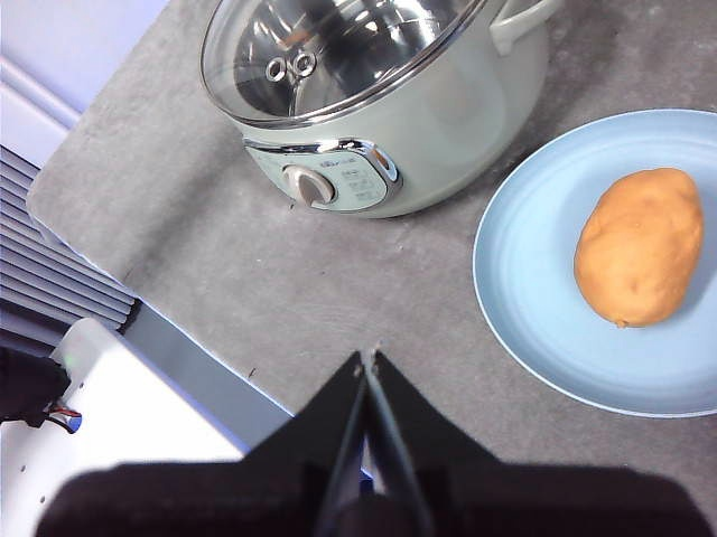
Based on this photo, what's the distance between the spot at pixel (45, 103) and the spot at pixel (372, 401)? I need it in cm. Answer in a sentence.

Taking depth into account, the spot at pixel (45, 103) and the spot at pixel (372, 401) are 149.8 centimetres apart.

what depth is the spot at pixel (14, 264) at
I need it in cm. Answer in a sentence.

From the viewpoint of this photo, the spot at pixel (14, 264) is 136.0 centimetres away.

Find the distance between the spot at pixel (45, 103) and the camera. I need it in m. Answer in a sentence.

The spot at pixel (45, 103) lies at roughly 1.283 metres from the camera.

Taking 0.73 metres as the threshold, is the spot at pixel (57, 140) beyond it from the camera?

yes

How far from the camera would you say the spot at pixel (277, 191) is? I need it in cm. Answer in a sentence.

The spot at pixel (277, 191) appears at a camera distance of 50.0 centimetres.

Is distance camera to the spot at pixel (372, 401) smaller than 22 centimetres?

yes

